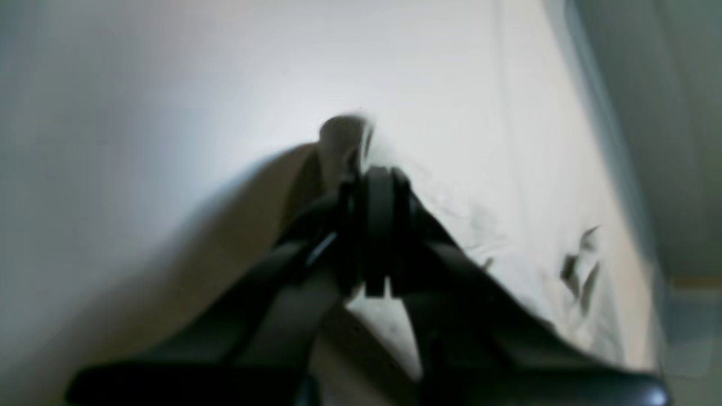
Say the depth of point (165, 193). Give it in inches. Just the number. 5.7
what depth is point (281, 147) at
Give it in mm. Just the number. 180
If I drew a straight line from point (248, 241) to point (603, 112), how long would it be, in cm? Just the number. 63.3
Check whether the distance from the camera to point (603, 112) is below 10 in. nope
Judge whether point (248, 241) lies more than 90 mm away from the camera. yep
